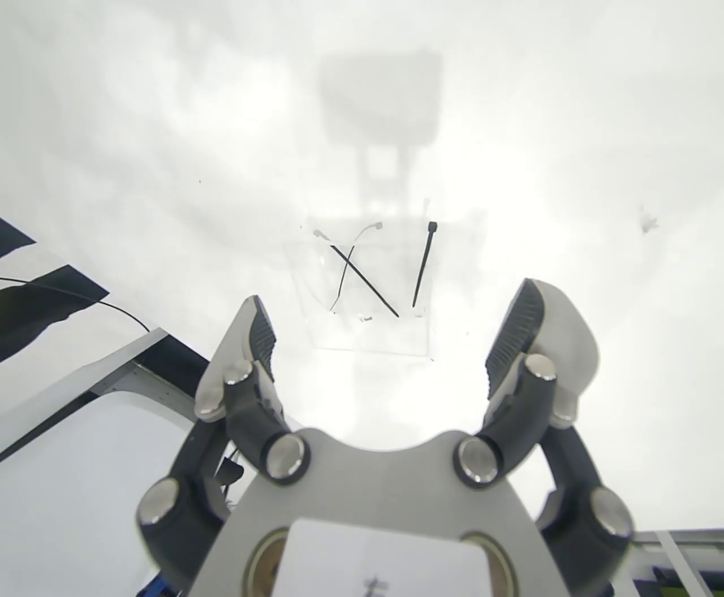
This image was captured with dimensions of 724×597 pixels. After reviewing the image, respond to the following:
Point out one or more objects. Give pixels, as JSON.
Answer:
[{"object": "straight black zip tie", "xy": [424, 263]}, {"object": "clear tray", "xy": [371, 340]}]

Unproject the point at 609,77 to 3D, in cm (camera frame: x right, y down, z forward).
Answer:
(10.9, -9.8, 12.2)

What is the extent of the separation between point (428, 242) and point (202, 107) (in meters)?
0.17

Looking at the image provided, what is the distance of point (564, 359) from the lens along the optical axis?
7.5 cm

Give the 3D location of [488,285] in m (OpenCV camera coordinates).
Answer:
(0.080, 0.005, 0.192)

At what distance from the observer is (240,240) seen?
0.21 metres

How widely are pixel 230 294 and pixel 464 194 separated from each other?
8.95 inches

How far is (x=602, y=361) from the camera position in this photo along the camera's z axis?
0.684 feet

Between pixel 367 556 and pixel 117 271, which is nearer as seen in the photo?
pixel 367 556

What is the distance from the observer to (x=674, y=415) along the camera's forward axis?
0.733 feet

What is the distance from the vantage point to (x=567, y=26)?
0.380 ft

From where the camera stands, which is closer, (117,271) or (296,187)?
(296,187)

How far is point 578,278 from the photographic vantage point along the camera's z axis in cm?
17.6

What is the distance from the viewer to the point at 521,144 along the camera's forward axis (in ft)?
0.47

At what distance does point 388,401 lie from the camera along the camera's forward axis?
293mm

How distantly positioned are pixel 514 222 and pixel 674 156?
8.0 cm

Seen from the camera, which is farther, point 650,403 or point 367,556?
point 650,403

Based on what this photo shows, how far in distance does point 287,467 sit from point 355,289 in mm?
165
